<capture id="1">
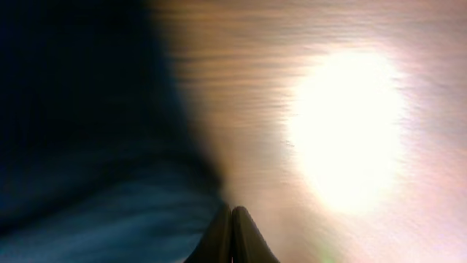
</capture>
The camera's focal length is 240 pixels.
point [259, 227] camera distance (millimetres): 124
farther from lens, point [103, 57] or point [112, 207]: point [112, 207]
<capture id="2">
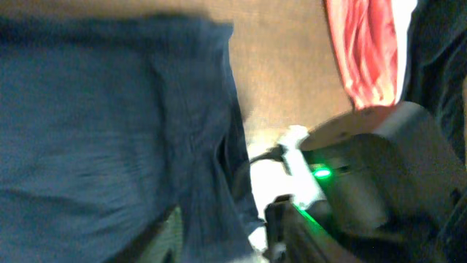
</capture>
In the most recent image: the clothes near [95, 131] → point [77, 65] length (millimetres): 62
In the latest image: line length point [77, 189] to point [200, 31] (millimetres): 206
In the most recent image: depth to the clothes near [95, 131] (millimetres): 224
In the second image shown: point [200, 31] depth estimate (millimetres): 268
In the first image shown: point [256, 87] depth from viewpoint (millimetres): 73
